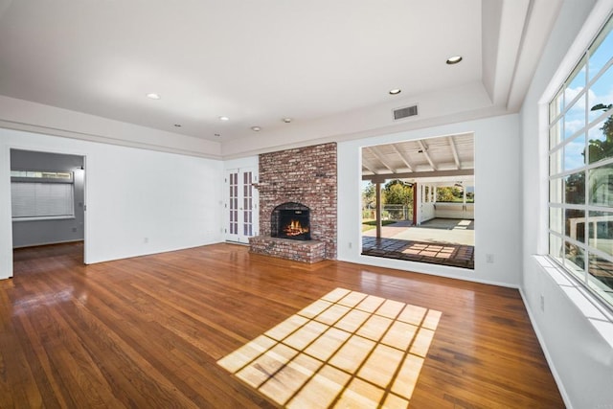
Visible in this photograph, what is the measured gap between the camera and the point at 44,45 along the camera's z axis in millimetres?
2600

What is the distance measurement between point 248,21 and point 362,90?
6.47 ft

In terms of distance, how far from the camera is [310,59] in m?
2.92

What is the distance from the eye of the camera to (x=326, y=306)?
9.75 ft

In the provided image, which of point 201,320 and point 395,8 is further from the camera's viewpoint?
point 201,320

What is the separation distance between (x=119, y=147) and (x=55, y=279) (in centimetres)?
278

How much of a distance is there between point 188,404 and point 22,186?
8641mm

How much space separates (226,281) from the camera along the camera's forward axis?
3.87 meters

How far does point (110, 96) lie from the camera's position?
3896 millimetres

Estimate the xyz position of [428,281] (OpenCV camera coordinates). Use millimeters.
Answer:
(1834, 1151, 3838)

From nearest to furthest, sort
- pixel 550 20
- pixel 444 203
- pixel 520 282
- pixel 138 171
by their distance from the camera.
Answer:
1. pixel 550 20
2. pixel 520 282
3. pixel 138 171
4. pixel 444 203

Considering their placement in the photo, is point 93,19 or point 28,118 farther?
point 28,118

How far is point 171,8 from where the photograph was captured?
2.11 metres

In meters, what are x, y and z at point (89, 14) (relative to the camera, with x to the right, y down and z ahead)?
(-1.85, -1.62, 2.18)

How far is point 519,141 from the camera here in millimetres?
3439

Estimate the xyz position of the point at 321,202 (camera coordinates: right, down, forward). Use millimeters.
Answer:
(317, -41, 5449)

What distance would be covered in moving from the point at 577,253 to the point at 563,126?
950mm

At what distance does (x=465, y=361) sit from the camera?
75.2 inches

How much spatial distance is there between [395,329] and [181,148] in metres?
6.09

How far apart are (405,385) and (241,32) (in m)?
3.18

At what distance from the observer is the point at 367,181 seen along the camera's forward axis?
820 centimetres

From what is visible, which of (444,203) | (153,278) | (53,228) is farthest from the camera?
(444,203)

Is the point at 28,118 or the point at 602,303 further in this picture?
the point at 28,118
